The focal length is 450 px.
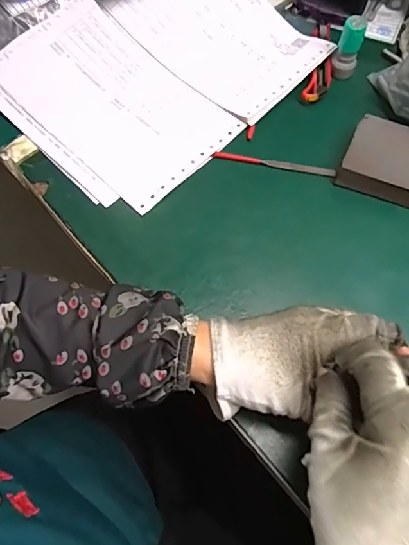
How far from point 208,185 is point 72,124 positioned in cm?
15.5

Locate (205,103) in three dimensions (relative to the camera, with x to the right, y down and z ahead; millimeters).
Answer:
(1, -169, 435)

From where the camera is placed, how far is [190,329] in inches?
11.28

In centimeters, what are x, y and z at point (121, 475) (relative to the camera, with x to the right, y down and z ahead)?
(-7.6, 18.4, 43.8)

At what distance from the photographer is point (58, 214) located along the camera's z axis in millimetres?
391

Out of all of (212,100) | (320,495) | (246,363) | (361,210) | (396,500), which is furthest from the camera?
(212,100)

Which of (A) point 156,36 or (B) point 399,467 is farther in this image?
(A) point 156,36

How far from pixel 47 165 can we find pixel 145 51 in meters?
0.17

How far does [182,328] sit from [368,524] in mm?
136

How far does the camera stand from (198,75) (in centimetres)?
45.4

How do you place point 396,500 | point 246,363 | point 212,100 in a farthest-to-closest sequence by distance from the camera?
point 212,100, point 246,363, point 396,500

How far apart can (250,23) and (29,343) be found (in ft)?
1.32

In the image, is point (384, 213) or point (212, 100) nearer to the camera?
point (384, 213)

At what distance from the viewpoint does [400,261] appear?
0.38 m

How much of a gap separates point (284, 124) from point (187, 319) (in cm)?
24.0

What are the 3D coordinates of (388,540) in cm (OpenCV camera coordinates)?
(7.6, 10.9, 20.3)

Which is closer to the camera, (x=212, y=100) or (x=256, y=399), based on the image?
(x=256, y=399)

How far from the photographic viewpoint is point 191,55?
1.518 ft

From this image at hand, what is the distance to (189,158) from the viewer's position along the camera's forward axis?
1.330 feet

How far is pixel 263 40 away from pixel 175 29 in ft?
0.32

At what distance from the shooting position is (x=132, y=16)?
460 millimetres

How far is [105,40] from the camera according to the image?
0.46 meters

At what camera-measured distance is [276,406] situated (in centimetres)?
28.2
